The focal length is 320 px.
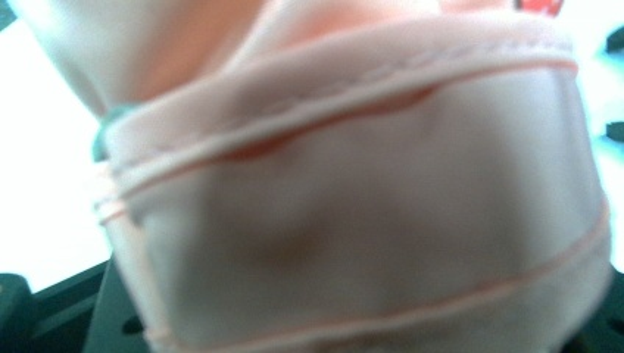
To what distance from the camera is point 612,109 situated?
253 millimetres

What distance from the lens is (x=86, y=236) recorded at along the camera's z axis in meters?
0.235

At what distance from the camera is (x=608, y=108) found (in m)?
0.253

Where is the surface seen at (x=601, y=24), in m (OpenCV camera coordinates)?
(0.247, -0.129, 0.270)

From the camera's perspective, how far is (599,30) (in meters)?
0.268

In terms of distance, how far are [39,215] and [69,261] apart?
0.045 m

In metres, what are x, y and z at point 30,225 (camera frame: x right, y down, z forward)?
(-0.211, 0.038, 0.238)

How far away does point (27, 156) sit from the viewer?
0.252m

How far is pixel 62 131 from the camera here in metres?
0.257

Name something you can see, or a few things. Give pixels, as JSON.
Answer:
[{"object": "blurred pink glove", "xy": [353, 183]}]

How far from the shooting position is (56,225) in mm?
237

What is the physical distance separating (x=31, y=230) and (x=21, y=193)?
1.25 inches

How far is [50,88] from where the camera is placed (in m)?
0.268
